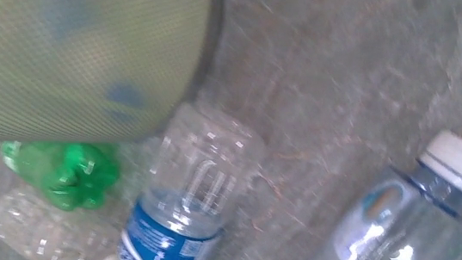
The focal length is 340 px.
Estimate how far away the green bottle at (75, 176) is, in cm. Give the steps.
True size ≈ 8.7 cm
Opposite edges: (19, 175), (118, 177)
Size in pixels = √((118 - 19)² + (177 - 175)²) = 99 px
Distance = focal length · true size / size in pixels = 340 · 8.7 / 99 = 29.9 cm
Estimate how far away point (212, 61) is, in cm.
26.6
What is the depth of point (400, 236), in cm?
15.5
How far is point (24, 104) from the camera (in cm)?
18.1
